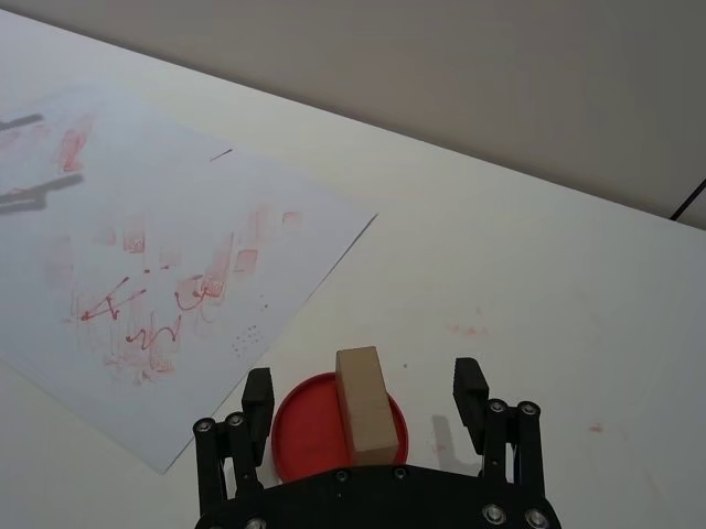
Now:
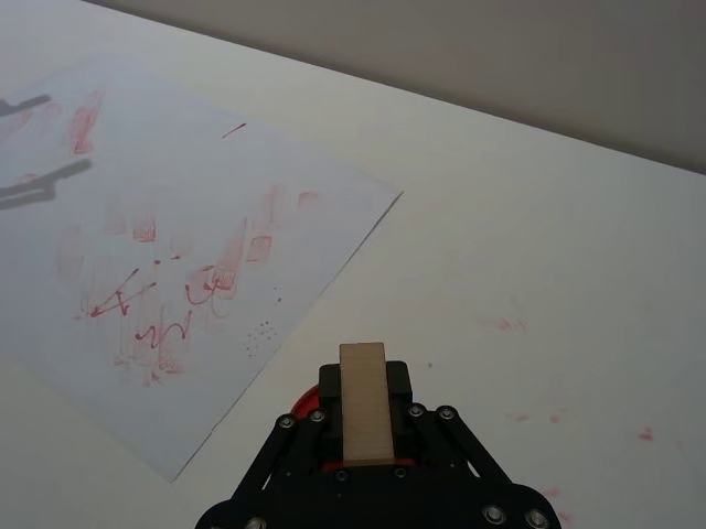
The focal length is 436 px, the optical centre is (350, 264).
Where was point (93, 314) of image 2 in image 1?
[83, 318]
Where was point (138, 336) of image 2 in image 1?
[129, 339]
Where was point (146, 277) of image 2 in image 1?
[136, 284]
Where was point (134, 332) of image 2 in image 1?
[124, 335]
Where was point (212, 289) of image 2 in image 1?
[201, 296]
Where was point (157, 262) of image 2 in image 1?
[146, 271]
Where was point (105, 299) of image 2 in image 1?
[95, 304]
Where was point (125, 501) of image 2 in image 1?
[115, 494]
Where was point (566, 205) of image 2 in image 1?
[521, 230]
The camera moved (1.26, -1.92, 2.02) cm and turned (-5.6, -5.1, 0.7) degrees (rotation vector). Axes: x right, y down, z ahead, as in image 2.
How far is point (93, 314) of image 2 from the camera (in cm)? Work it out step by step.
In image 1: (83, 318)
Lens distortion: small
With the camera's turn undone = (83, 318) rotated by (5.6, 5.1, -0.7) degrees = (136, 276)
Parallax in x = 136 - 93 = 43 px
Pixels from centre = 136 - 350 = -214 px
Depth = (focal length * move right - pixels from centre * move ahead) / parallax = (436 * 1.26 - (-214) * 2.02) / 43 = (549.36 - (-432.28)) / 43 = 981.64 / 43 = 22.8 cm
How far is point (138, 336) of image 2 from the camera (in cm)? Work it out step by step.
In image 1: (129, 339)
Lens distortion: small
With the camera's turn undone = (129, 339) rotated by (5.6, 5.1, -0.7) degrees = (179, 296)
Parallax in x = 179 - 138 = 41 px
Pixels from centre = 179 - 350 = -171 px
Depth = (focal length * move right - pixels from centre * move ahead) / parallax = (436 * 1.26 - (-171) * 2.02) / 41 = (549.36 - (-345.42)) / 41 = 894.78 / 41 = 21.8 cm
